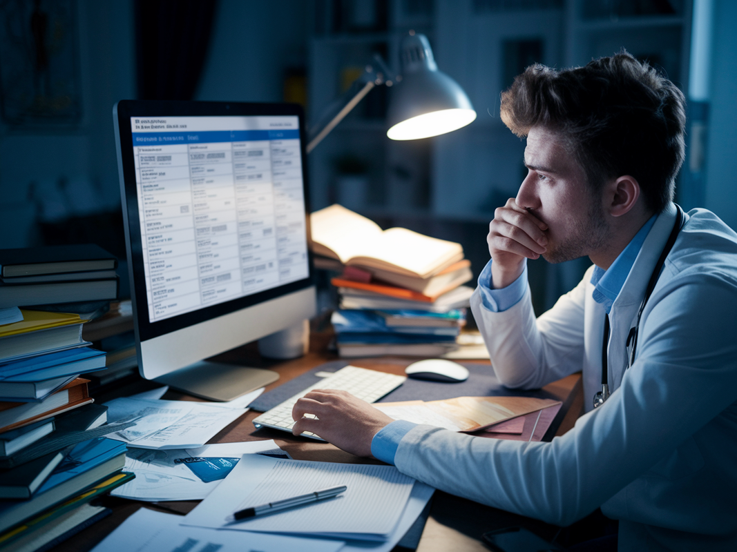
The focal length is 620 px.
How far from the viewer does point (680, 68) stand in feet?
8.22

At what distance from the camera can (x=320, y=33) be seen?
135 inches

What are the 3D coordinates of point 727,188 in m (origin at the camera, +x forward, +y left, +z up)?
(2.81, -1.66, 0.40)

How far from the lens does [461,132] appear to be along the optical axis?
3.08 m

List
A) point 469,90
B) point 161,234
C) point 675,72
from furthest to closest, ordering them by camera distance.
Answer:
point 469,90 > point 675,72 > point 161,234

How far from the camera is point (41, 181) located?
293 centimetres

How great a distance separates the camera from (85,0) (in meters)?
3.02

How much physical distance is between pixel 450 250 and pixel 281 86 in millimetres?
2688

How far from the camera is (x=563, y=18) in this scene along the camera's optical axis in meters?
2.77

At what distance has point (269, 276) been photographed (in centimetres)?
133

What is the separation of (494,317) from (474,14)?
2.21 meters

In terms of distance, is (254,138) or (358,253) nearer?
(254,138)

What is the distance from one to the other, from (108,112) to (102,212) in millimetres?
558

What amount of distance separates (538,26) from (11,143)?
2.47m

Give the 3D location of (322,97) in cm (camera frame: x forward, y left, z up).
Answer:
(350, 26, 101)

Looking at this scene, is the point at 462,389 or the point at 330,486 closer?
the point at 330,486

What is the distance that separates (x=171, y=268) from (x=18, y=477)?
0.44m

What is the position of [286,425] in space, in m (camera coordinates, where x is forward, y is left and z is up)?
(1.03, 0.14, -0.25)

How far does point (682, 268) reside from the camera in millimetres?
902

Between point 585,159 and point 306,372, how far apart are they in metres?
0.71

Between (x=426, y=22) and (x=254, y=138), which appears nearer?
(x=254, y=138)

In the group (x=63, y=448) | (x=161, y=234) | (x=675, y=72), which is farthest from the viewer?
(x=675, y=72)

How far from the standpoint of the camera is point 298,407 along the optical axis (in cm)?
100
